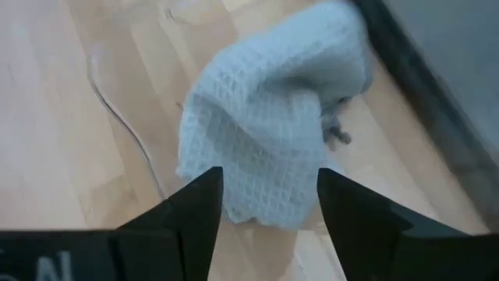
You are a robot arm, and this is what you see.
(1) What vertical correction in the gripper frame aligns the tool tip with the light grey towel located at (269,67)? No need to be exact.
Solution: up: 4 cm
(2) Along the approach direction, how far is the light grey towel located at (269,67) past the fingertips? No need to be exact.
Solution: 5 cm
